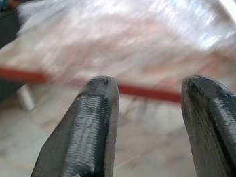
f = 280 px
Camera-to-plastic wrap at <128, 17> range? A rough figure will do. It's roughly 29 centimetres from the lens.
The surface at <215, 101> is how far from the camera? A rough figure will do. The depth is 7 centimetres.
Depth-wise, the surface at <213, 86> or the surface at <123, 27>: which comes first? I'd say the surface at <213, 86>.
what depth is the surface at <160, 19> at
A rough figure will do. 28 centimetres or so.
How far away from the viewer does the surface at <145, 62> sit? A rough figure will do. Looks like 29 centimetres.
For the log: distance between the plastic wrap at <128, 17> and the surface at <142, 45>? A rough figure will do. Around 4 centimetres.
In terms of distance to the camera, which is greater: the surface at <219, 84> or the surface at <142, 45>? The surface at <142, 45> is the more distant one.
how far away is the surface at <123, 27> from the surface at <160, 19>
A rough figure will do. Roughly 5 centimetres.
